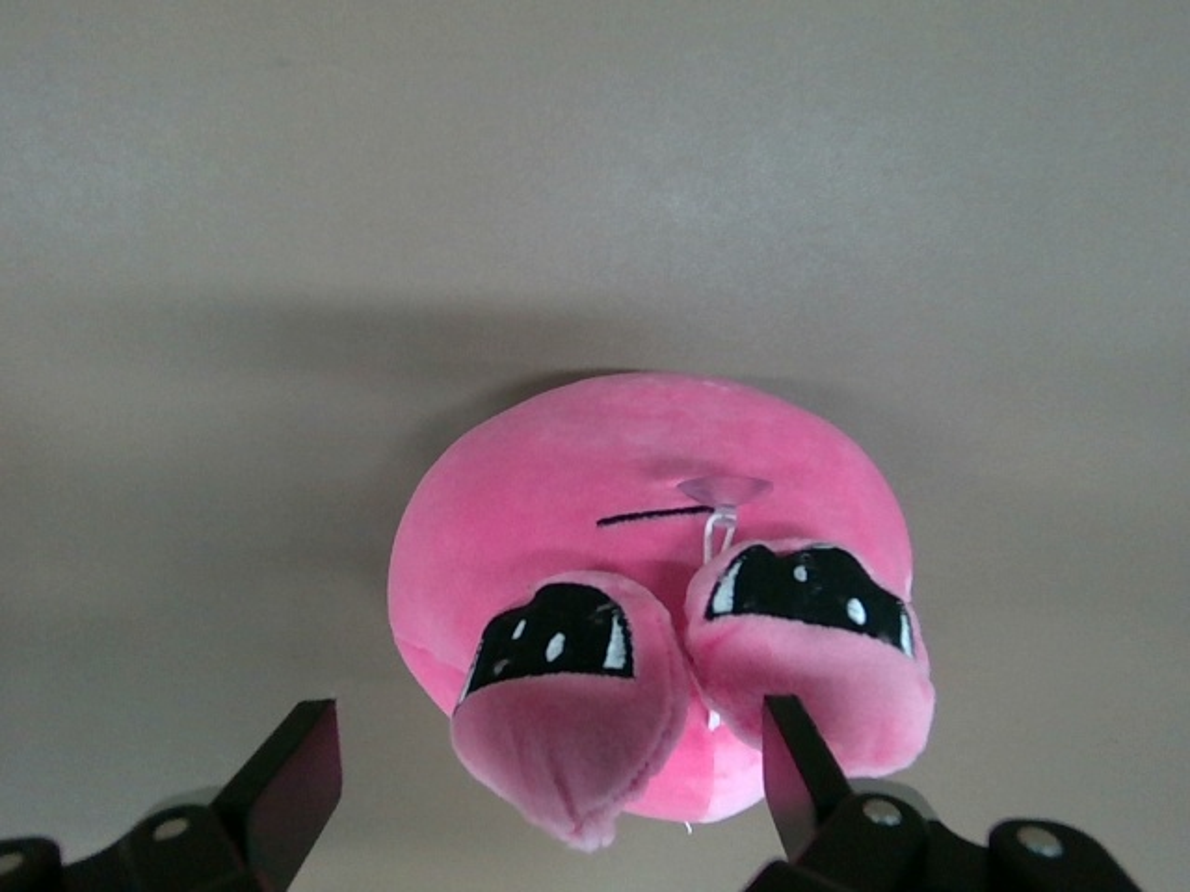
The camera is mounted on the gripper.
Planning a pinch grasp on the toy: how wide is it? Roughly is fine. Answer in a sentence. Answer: To fit around the toy, the fingers should spread 0.18 metres.
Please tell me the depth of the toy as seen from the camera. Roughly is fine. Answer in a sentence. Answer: The range from the camera to the toy is 0.20 metres.
